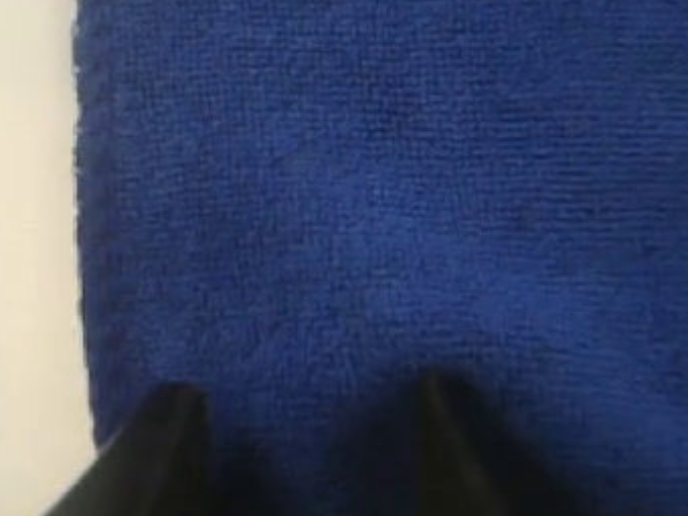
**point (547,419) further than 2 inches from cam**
Yes.

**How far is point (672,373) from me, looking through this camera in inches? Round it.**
5 inches or so.

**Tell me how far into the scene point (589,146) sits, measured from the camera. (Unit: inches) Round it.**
5 inches from the camera.

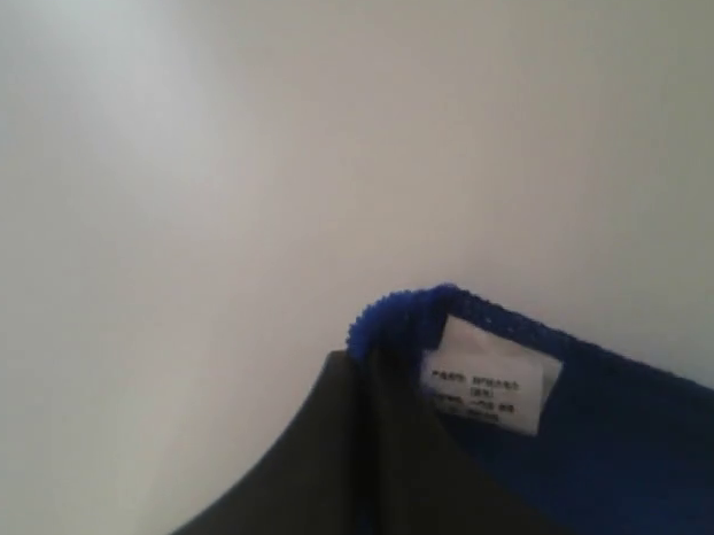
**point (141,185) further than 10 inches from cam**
No.

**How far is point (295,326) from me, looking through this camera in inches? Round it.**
6 inches or so.

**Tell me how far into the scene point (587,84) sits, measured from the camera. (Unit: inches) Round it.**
7 inches from the camera.

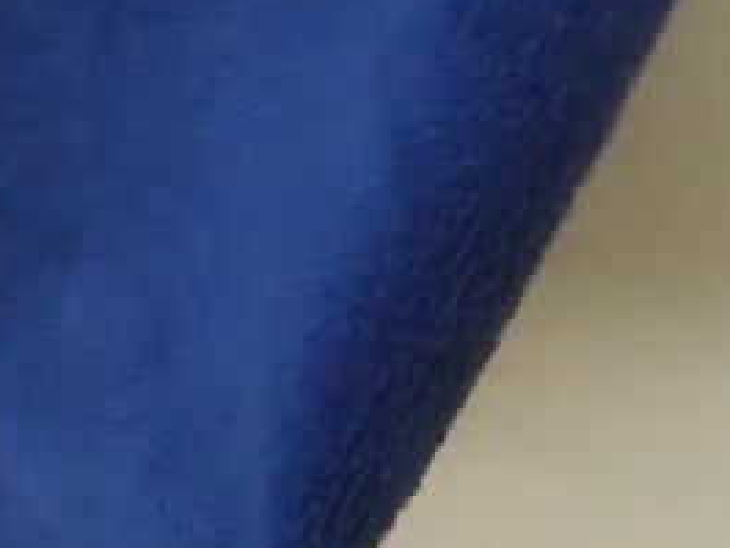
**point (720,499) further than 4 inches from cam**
Yes.

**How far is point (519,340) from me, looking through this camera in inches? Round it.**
8 inches or so.

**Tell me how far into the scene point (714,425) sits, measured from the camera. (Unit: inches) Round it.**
8 inches from the camera.

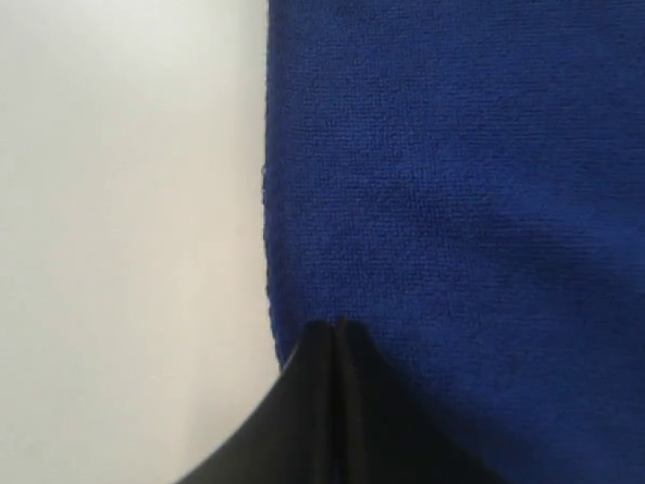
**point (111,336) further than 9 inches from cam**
No.

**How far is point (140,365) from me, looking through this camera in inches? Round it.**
6 inches or so.

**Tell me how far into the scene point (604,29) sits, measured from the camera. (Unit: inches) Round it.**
6 inches from the camera.

